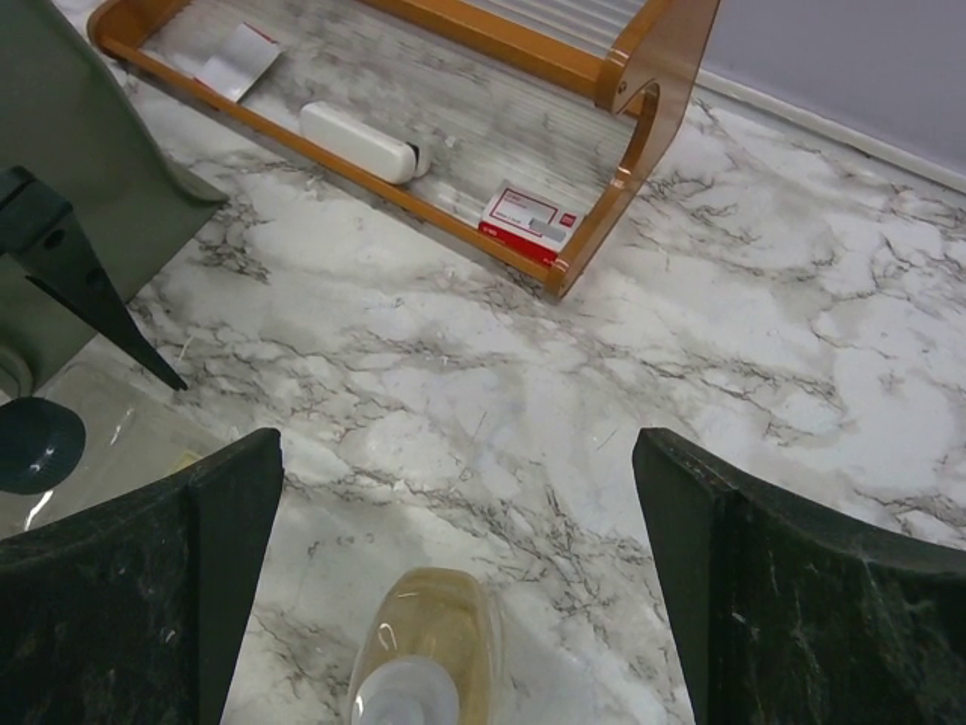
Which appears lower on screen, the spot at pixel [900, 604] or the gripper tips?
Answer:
the spot at pixel [900, 604]
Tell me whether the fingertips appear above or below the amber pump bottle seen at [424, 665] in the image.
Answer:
above
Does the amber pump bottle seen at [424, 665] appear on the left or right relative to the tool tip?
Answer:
left
